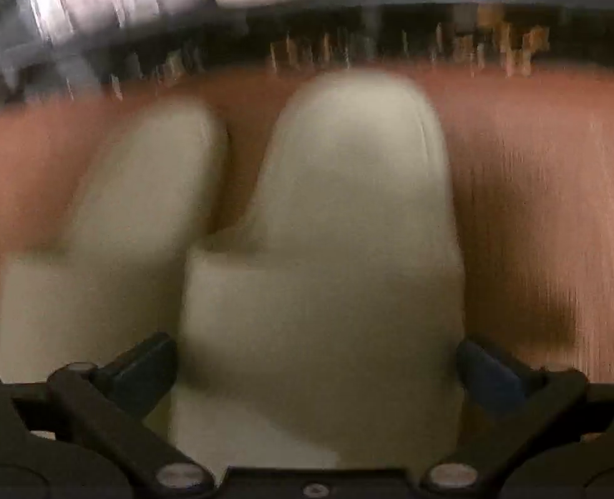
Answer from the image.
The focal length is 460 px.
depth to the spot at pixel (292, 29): 302 millimetres.
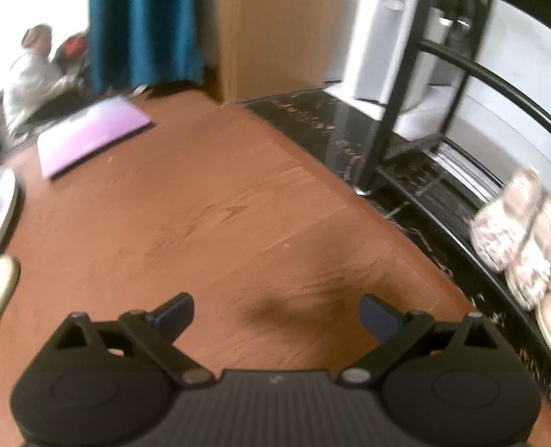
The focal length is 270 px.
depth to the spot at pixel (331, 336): 261 millimetres.
